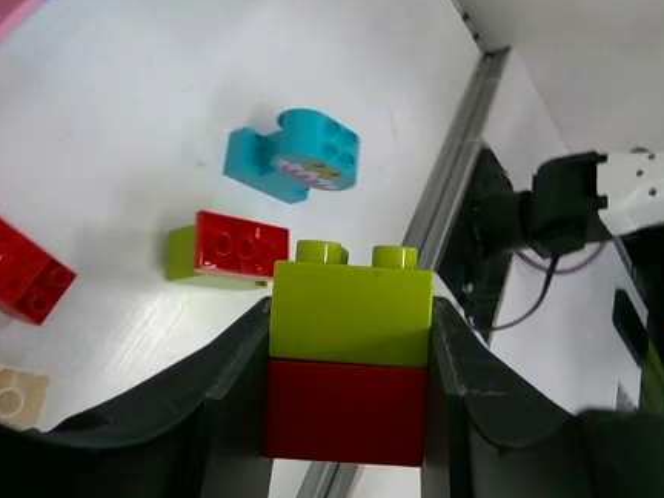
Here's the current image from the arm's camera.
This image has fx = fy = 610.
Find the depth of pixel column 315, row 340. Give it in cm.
12.0 cm
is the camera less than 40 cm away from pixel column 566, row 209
no
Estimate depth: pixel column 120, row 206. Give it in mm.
358 mm
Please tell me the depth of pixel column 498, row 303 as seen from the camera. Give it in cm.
65.7 cm
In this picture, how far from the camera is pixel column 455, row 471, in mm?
73 mm
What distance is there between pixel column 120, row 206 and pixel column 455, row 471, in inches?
12.6 in
